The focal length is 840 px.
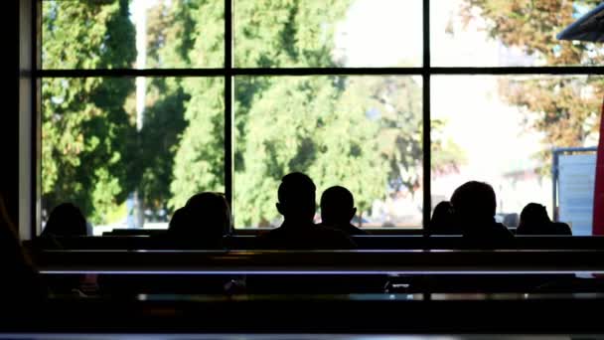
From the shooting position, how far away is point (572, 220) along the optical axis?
23.2 ft

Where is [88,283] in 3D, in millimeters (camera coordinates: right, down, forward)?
(-1016, 543, 3992)

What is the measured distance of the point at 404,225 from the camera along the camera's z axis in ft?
22.8

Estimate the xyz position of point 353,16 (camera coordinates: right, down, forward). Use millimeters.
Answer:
(428, -1285, 7008)

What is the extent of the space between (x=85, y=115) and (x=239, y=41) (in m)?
1.44

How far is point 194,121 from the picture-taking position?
7039mm

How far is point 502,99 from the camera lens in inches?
273

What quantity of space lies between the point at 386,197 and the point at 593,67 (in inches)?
79.5

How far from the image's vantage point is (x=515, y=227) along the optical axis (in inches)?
275

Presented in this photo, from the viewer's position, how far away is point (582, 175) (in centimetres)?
697

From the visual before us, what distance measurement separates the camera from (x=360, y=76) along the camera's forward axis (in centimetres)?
693

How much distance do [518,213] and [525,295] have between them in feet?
21.2

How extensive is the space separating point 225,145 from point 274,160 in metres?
0.43

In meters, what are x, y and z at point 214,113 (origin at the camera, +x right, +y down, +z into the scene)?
(-0.74, -0.47, 7.03)

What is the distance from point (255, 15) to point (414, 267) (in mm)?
5028

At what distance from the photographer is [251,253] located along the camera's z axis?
2.21 metres

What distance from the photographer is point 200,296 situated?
691 mm

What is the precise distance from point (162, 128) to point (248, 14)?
120 centimetres
